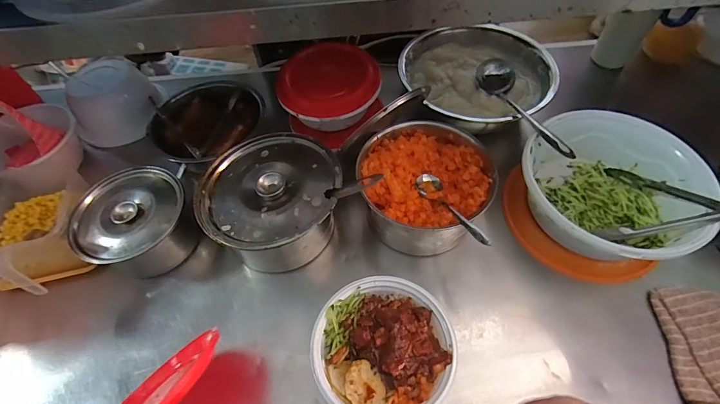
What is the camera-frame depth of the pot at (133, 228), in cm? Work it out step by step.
Edge pixels: (67, 232), (201, 232)
Real span across the view: about 19.7 cm
Span in pixels = 201 - 67 = 134 px
Focal length: about 370 px
Distance = focal length * real span / span in pixels = 370 * 19.7 / 134 = 54.4 cm
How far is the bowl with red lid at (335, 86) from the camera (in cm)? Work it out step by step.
Edge pixels: (276, 86), (381, 86)
Real span across the view: about 17.4 cm
Span in pixels = 381 - 276 = 105 px
Distance = focal length * real span / span in pixels = 370 * 17.4 / 105 = 61.3 cm
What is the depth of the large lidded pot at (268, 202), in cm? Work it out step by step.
Edge pixels: (193, 200), (337, 200)
Real span across the view: about 21.6 cm
Span in pixels = 337 - 193 = 144 px
Distance = focal length * real span / span in pixels = 370 * 21.6 / 144 = 55.5 cm
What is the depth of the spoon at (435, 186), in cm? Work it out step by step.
Edge pixels: (415, 181), (491, 242)
Real span across the view: about 12.9 cm
Span in pixels = sqrt((491 - 415)^2 + (242 - 181)^2) = 97 px
Distance = focal length * real span / span in pixels = 370 * 12.9 / 97 = 49.2 cm
